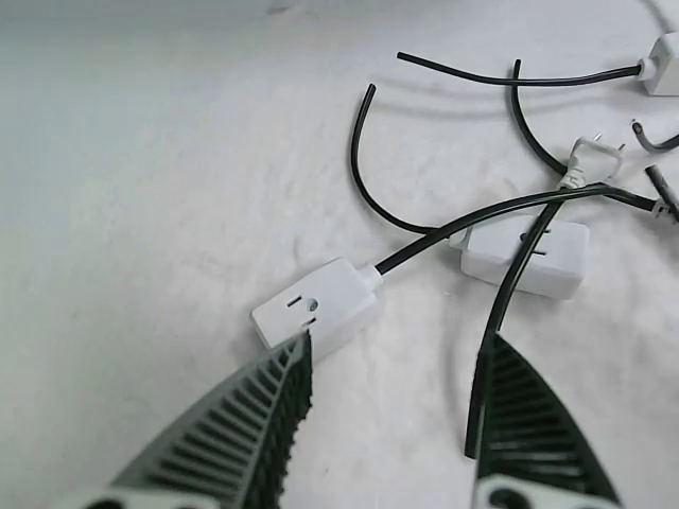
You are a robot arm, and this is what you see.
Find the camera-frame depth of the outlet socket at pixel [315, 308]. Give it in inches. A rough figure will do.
7

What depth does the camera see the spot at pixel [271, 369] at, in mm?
109

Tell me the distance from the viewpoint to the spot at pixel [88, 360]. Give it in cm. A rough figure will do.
20

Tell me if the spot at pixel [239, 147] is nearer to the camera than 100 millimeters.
no

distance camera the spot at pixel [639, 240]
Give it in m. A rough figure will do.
0.20

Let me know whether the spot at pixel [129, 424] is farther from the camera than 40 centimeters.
no

